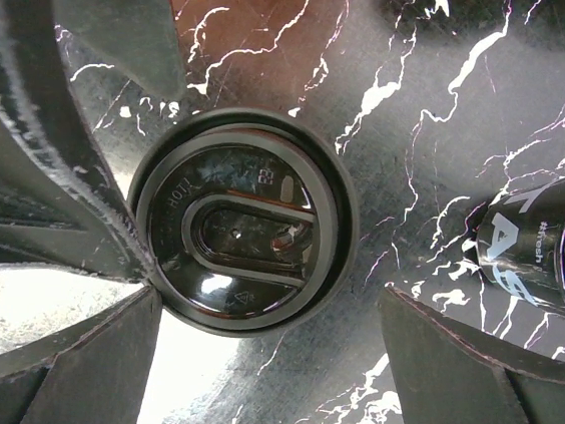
1. Hey, is the small round black disposable cup near (x=533, y=240) within 9cm of your fingertips right now? Answer yes or no.
No.
